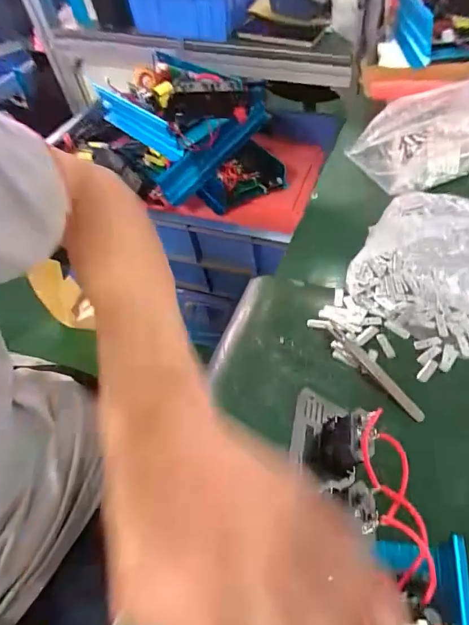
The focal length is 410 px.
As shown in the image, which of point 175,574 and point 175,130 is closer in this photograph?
point 175,574

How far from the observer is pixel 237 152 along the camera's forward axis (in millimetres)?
749

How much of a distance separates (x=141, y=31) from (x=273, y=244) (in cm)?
55.2

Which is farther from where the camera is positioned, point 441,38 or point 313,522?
point 441,38

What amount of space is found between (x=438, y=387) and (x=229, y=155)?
22.32 inches

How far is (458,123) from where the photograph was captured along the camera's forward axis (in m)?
0.417

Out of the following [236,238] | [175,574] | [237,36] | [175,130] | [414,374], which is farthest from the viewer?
[237,36]

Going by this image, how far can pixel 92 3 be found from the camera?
911 millimetres

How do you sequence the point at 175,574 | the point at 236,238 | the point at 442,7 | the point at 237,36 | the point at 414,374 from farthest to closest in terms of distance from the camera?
the point at 237,36
the point at 236,238
the point at 442,7
the point at 414,374
the point at 175,574

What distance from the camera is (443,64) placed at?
0.474m

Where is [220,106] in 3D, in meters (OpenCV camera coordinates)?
(-0.012, -0.322, 0.654)

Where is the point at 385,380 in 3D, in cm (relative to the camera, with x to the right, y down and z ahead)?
(13.4, 6.0, 33.4)

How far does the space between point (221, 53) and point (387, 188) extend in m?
0.568

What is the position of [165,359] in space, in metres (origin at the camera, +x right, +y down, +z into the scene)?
(-0.035, 0.027, 0.233)

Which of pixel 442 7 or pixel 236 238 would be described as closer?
pixel 442 7

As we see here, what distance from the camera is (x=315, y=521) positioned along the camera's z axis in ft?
0.559

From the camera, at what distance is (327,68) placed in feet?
2.597

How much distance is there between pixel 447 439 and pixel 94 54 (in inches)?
41.36

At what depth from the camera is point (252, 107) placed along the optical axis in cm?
66.3

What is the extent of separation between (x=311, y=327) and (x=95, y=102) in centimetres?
94.4

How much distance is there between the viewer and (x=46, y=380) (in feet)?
1.491

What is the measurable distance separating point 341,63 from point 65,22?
0.630 meters

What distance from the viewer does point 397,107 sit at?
1.491 ft
